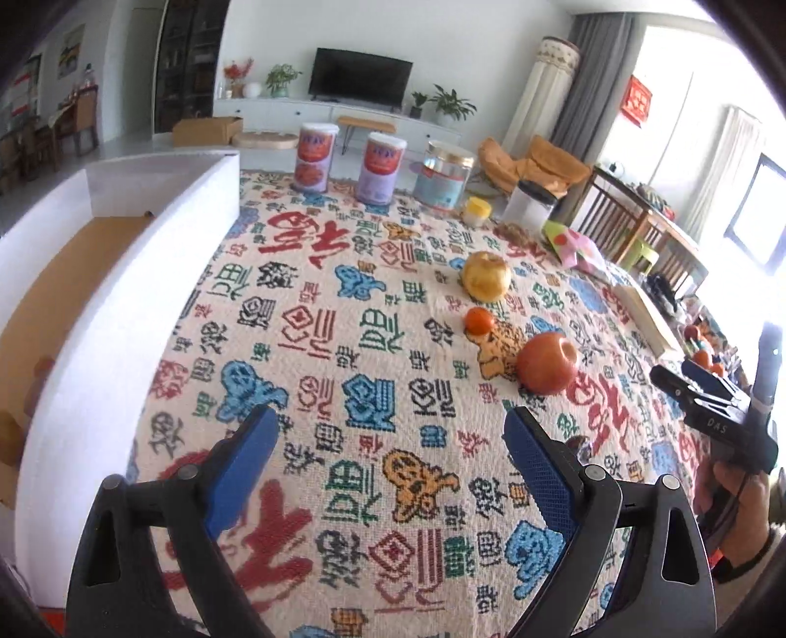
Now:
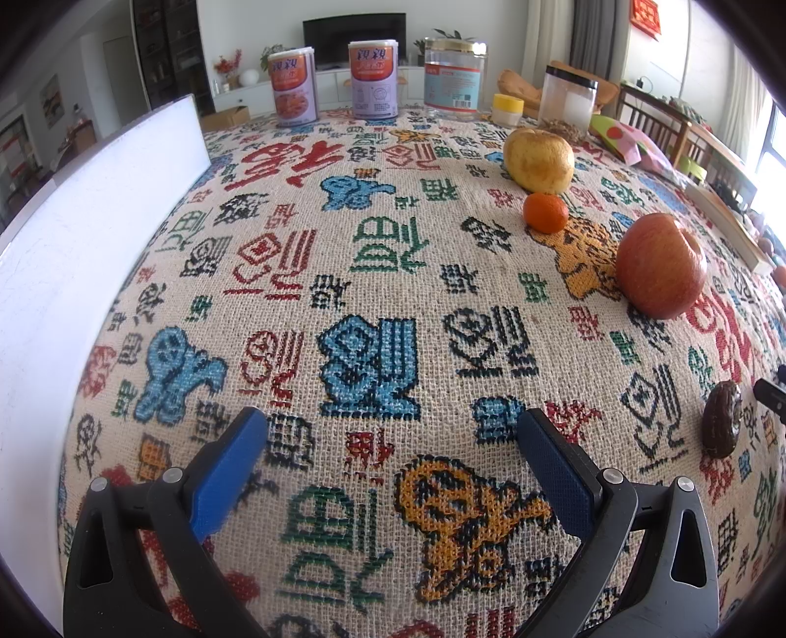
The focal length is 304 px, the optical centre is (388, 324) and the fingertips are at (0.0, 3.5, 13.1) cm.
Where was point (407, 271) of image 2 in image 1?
[391, 352]
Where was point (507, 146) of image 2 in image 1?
[466, 266]
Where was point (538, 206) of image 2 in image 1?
[474, 316]
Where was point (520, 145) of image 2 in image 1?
[474, 269]
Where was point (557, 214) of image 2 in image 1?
[486, 324]
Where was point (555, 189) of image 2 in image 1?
[492, 299]
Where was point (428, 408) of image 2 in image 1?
[399, 427]
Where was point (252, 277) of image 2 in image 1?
[296, 338]
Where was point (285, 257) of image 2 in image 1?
[317, 328]
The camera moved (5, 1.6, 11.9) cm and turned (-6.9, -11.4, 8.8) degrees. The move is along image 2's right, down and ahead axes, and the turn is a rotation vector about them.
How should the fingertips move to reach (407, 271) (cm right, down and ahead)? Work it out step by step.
In image 1: (391, 352)
Lens distortion: small
Without the rotation = (391, 352) rotated by (6.9, 11.4, -8.8) degrees = (454, 310)
Shift in x = 454 - 407 = 47 px
Pixels from centre = 454 - 388 = 66 px
Depth = (focal length · move right - pixels from centre · move ahead) / shift = (304 · 5 - 66 · 11.9) / 47 = (1520 - 785.4) / 47 = 734.6 / 47 = 15.6 cm
Right of the camera = (x - centre x) · depth / focal length = (407 - 388) · 15.6 / 304 = 1.0 cm
Down from the camera = (y - centre y) · depth / focal length = (271 - 324) · 15.6 / 304 = -2.7 cm
From the fingertips = (right, down, depth) - fingertips = (1.0, -2.7, 15.6) - (0.0, 3.5, 13.1) = (1.0, -6.2, 2.5) cm
Is that point where the fingertips would close? no
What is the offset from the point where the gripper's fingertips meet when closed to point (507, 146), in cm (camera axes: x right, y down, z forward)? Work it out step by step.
In image 1: (466, 266)
Lens distortion: too large to triangulate
Estimated depth ≈ 20.9 cm
Right of the camera ≈ 10.0 cm
Down from the camera ≈ -14.9 cm
From the fingertips = (right, down, depth) - fingertips = (10.0, -14.9, 20.9) - (0.0, 3.5, 13.1) = (10.0, -18.4, 7.8) cm
Is that point where the fingertips would close? no
